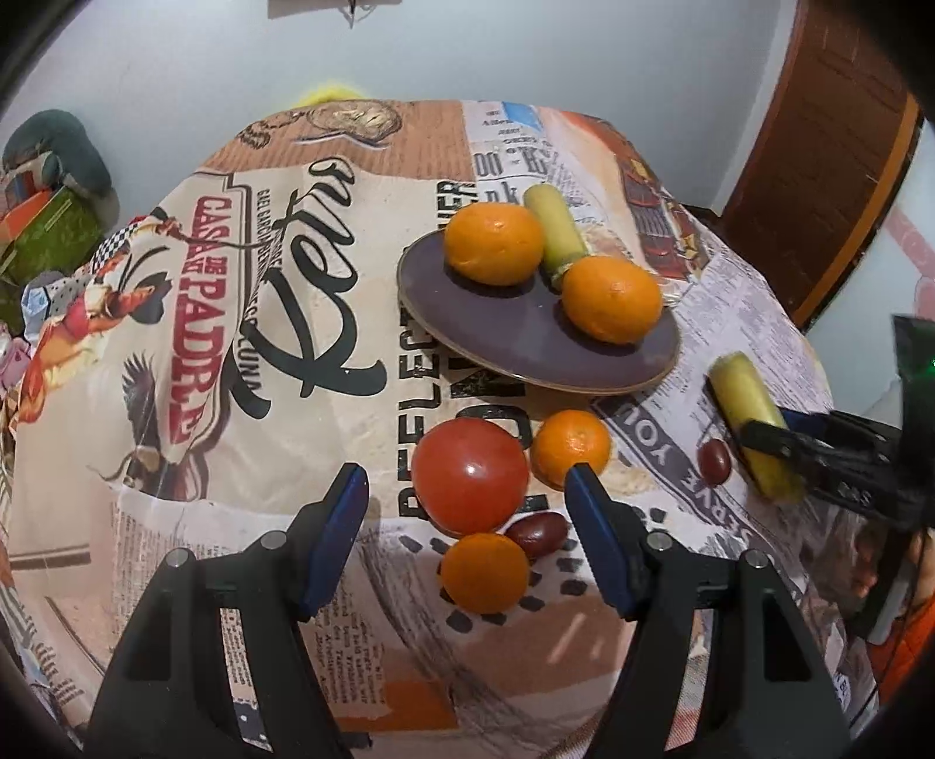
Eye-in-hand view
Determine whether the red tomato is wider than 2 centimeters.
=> yes
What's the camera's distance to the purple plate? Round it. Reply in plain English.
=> The purple plate is at a depth of 21 centimeters.
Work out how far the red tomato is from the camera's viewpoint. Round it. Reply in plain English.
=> The photo places the red tomato at a depth of 13 centimeters.
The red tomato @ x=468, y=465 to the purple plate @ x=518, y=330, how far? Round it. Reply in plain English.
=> The estimated distance from the purple plate @ x=518, y=330 to the red tomato @ x=468, y=465 is 11 centimeters.
